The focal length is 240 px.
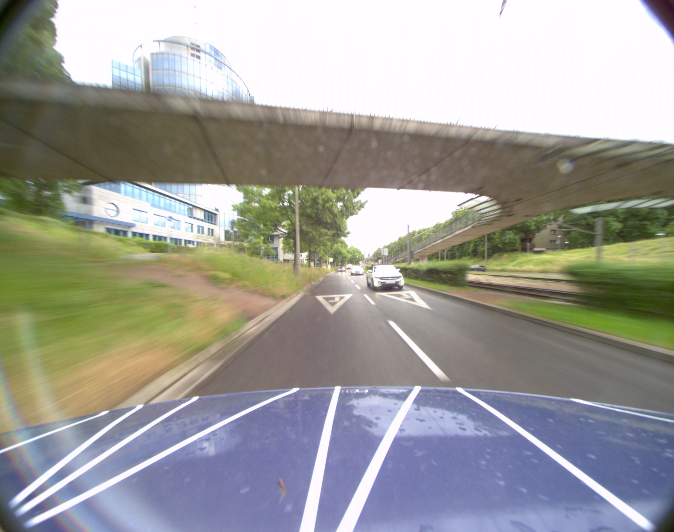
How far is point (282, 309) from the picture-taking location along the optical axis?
884 centimetres

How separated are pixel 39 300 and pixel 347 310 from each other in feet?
23.8

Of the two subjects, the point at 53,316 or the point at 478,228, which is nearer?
the point at 53,316

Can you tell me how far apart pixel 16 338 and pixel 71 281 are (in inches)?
69.3

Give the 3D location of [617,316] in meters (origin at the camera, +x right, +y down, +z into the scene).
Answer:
(6.60, 1.14, 5.60)

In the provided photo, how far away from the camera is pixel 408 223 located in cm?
2331

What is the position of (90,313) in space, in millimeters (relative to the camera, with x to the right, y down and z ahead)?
(-4048, 728, 3869)

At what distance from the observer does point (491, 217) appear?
17505 millimetres

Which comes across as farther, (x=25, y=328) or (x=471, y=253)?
(x=471, y=253)

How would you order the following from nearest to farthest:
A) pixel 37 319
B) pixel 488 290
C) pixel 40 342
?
pixel 40 342, pixel 37 319, pixel 488 290

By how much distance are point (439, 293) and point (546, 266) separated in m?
37.8

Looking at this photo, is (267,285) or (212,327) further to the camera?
(267,285)

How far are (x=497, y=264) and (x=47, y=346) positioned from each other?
5987 cm

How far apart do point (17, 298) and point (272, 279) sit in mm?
8665

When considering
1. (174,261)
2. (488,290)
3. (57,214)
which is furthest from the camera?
(57,214)

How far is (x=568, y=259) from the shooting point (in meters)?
35.1

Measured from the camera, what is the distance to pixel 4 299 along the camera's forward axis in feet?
11.1

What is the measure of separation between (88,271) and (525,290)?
17.6 metres

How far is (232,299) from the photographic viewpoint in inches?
312

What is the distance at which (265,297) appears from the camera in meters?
9.60

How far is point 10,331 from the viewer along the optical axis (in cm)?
317

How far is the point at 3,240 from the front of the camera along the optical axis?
28.0 ft

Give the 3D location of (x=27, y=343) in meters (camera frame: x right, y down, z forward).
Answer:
(-3.95, 0.95, 3.01)
